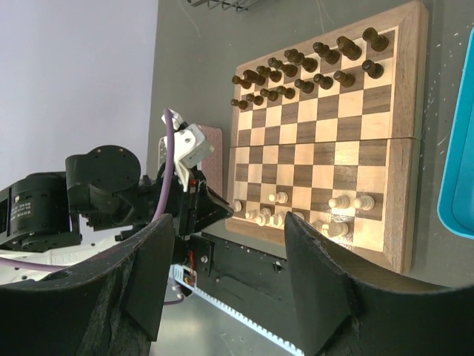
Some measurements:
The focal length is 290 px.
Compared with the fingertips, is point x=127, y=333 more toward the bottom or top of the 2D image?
Bottom
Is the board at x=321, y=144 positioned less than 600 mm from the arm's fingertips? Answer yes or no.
Yes
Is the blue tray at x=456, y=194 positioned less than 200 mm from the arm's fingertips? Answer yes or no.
No
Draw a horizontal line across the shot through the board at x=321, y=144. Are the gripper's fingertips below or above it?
Below
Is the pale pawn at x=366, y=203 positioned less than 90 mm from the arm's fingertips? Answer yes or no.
No
